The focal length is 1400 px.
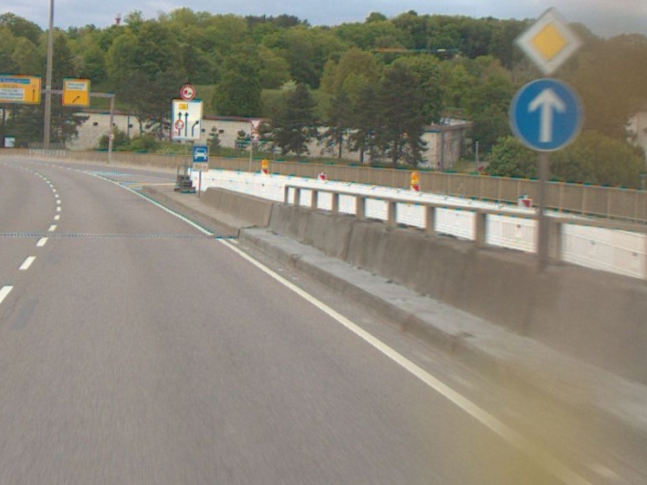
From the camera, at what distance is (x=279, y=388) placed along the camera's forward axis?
10.1 metres

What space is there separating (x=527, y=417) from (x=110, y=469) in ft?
10.0

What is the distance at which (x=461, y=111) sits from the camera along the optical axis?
1218 cm

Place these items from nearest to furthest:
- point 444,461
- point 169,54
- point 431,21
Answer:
point 444,461
point 431,21
point 169,54

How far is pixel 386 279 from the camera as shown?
1793 cm

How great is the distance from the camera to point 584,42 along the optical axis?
12080mm

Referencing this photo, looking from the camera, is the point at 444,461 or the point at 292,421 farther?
the point at 292,421

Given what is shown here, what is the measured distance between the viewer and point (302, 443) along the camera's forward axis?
807cm

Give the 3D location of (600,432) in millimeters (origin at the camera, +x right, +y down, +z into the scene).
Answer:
(1606, 1051, 8463)

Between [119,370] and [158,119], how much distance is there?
4792cm

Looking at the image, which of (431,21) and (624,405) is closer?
(624,405)

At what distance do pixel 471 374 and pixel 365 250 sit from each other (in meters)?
9.29

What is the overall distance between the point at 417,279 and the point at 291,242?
31.7 ft

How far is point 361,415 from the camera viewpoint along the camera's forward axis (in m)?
9.11

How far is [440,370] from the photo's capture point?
11.2 m

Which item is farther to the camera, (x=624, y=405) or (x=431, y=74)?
(x=431, y=74)

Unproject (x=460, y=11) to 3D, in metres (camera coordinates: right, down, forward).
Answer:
(1.16, -1.87, 12.00)

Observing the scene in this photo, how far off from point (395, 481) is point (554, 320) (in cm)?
485

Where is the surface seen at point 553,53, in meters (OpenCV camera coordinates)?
(1.94, -1.53, 12.04)

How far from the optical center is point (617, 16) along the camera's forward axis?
39.3ft

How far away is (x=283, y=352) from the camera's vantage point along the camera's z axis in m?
12.1

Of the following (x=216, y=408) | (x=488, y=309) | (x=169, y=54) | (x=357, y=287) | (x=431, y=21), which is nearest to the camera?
(x=216, y=408)

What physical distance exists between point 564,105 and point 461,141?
2.98 feet
